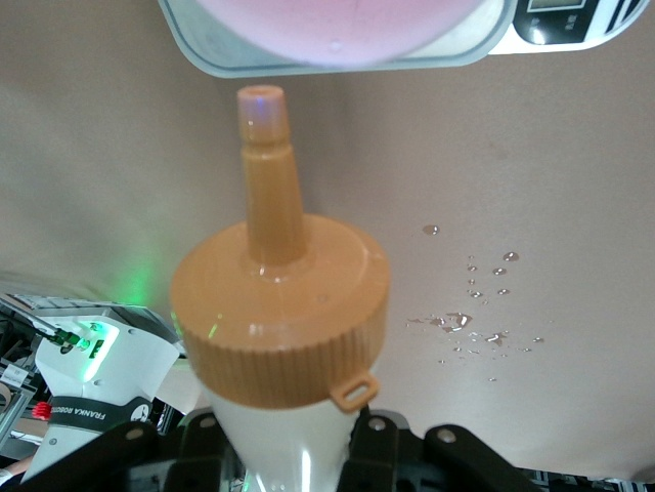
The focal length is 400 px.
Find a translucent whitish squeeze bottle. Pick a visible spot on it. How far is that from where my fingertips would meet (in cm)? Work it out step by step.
Where the fingertips would meet: at (304, 392), depth: about 16.4 cm
Translucent whitish squeeze bottle: at (278, 299), depth: about 7.6 cm
Forward = object depth - fingertip depth = 7.6 - 16.4 = -8.8 cm
Right of the fingertips: about 0.1 cm
Down from the fingertips: about -5.0 cm
Total distance = sqrt(forward^2 + right^2 + down^2) = sqrt((-8.8)^2 + 0.1^2 + (-5.0)^2) = 10.1 cm
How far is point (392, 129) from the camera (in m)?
0.25
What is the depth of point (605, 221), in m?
0.28
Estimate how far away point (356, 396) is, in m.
0.08
